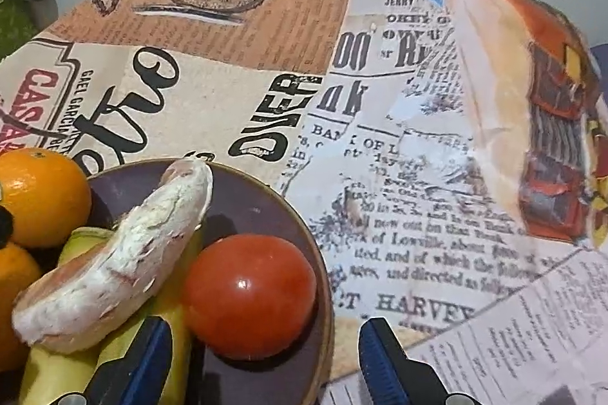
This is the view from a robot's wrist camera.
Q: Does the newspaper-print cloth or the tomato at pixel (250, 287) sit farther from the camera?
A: the newspaper-print cloth
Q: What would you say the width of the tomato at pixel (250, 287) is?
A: 47 mm
